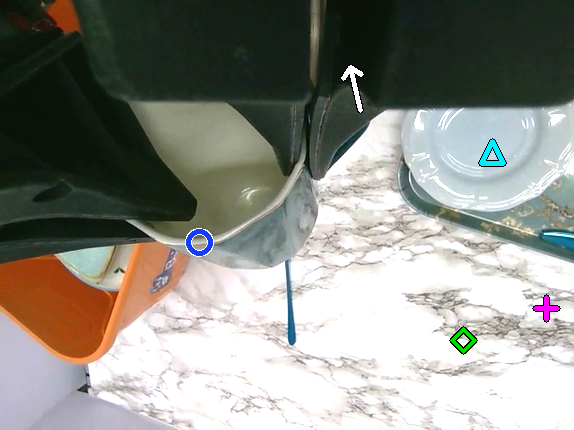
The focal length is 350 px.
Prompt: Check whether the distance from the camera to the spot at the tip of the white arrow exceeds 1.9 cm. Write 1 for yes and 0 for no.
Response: 1

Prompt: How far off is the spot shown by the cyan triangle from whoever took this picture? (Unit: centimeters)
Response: Looks like 33.7 cm.

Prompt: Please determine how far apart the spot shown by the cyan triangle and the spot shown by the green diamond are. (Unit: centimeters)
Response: ~21.6 cm

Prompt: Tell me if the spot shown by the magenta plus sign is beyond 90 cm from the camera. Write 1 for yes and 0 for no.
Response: 0

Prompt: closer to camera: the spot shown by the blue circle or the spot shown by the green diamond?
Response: The spot shown by the blue circle, I think.

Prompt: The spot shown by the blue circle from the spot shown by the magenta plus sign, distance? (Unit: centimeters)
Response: approx 40.0 cm

